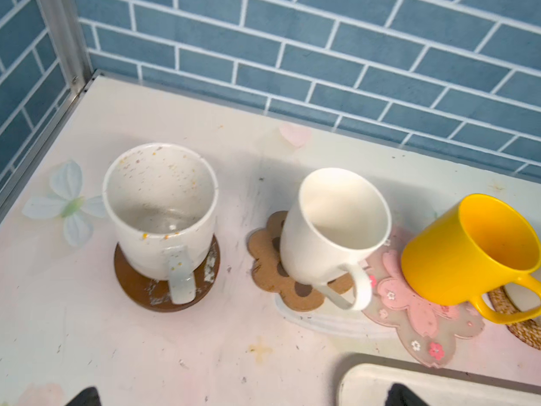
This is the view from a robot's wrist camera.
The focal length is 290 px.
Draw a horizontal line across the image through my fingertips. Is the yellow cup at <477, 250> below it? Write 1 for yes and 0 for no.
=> 0
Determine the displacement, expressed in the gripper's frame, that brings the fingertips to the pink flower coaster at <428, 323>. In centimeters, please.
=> right: 20.8 cm, down: 15.4 cm, forward: 17.9 cm
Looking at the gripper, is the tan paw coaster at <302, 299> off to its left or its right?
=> right
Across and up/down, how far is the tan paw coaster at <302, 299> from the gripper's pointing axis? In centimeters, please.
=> right: 6.3 cm, down: 12.1 cm
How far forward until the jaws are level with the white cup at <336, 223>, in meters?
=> about 0.208 m
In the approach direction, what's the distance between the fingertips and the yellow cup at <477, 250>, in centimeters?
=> about 15.9 cm
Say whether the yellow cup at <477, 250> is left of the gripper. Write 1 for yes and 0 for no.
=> 0
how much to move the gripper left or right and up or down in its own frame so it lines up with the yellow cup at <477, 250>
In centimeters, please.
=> right: 21.1 cm, down: 5.1 cm
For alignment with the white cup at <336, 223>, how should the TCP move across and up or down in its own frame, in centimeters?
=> right: 9.8 cm, down: 5.1 cm
